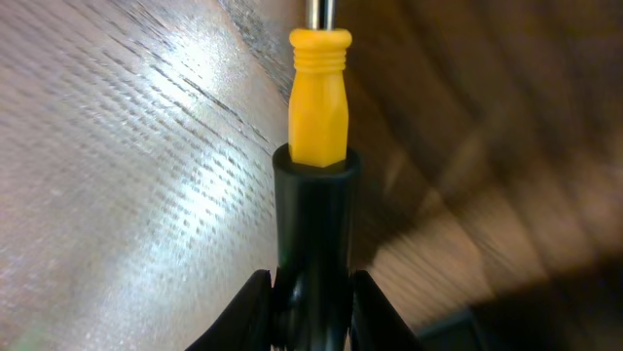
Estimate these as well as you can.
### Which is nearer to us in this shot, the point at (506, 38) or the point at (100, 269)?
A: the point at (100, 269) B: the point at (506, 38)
B

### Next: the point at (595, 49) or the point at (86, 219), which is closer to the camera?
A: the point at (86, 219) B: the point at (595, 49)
B

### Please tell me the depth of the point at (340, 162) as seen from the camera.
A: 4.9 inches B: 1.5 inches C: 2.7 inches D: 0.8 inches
C

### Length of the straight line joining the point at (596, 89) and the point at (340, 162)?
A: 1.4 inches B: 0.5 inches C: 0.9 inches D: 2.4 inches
D

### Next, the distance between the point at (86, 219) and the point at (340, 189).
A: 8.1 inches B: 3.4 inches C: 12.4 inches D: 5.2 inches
B

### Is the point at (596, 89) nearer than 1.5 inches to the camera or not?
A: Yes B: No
B

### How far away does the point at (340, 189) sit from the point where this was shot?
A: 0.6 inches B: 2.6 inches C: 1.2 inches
B

